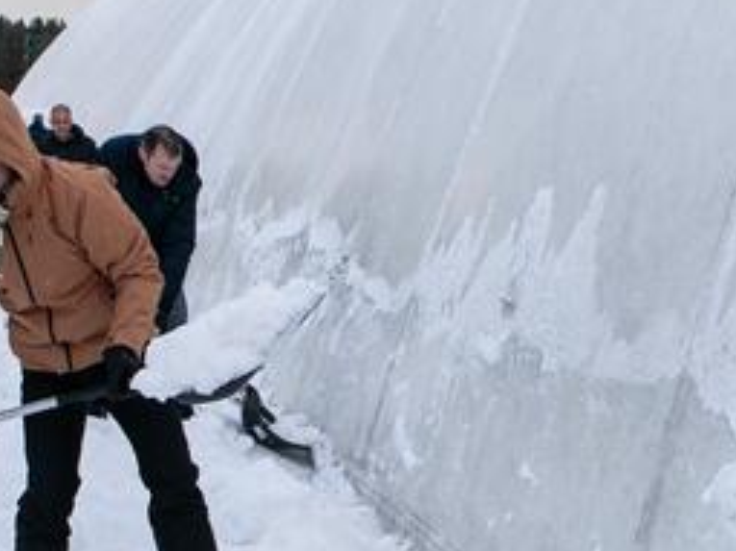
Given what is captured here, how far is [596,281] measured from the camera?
4439 mm

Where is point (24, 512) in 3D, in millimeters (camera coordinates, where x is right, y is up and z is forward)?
(-917, -635, 4436)

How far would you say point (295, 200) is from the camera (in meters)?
8.34

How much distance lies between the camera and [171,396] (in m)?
4.62

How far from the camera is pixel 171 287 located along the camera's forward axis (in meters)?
7.31

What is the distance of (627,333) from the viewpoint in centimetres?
416

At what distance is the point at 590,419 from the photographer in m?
4.18

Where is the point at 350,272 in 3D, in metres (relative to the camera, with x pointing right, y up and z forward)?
(-0.07, 0.01, 6.80)

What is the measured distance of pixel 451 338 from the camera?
532cm

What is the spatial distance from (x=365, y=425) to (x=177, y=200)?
1727mm

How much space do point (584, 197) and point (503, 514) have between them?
38.6 inches

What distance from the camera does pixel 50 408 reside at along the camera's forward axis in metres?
4.41

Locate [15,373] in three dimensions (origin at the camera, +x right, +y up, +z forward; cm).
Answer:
(-177, -49, 831)

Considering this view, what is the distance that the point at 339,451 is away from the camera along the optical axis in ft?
19.9
